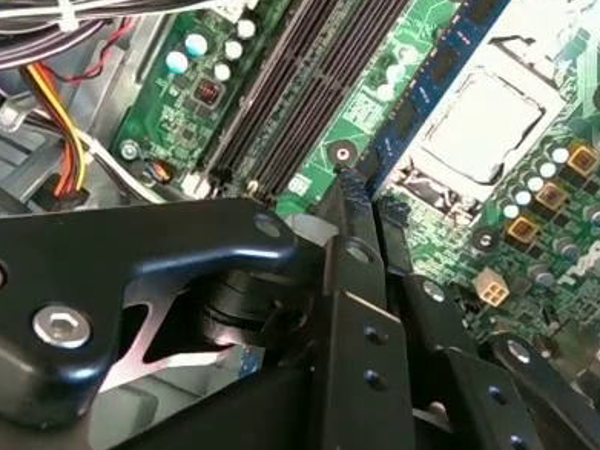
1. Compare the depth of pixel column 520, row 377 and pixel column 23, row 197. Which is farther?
pixel column 23, row 197
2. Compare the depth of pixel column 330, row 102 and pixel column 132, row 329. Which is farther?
pixel column 330, row 102
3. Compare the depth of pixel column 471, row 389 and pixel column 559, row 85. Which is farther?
pixel column 559, row 85
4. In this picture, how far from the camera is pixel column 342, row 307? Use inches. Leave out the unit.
3.8
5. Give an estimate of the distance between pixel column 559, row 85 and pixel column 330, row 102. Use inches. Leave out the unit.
3.4
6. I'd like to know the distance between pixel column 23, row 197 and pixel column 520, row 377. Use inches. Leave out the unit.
6.8
